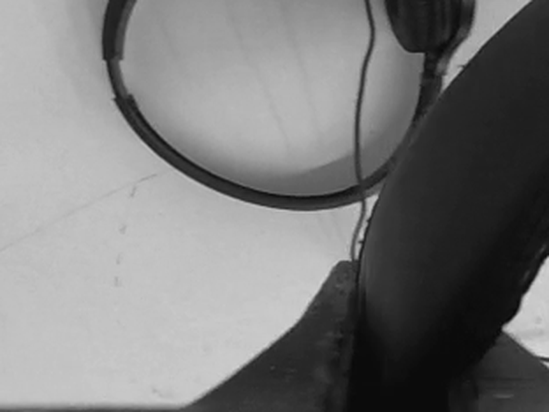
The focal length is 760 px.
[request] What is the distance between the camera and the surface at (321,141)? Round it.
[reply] 40 cm.
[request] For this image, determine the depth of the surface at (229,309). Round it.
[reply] 40 cm.
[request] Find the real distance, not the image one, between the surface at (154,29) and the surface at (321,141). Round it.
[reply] 10 cm.
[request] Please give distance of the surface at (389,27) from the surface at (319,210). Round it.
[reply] 10 cm.
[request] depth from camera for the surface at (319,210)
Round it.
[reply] 39 cm.
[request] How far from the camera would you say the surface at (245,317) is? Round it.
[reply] 40 cm.
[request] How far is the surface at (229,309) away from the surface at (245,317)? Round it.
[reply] 1 cm.
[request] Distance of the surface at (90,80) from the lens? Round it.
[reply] 39 cm.
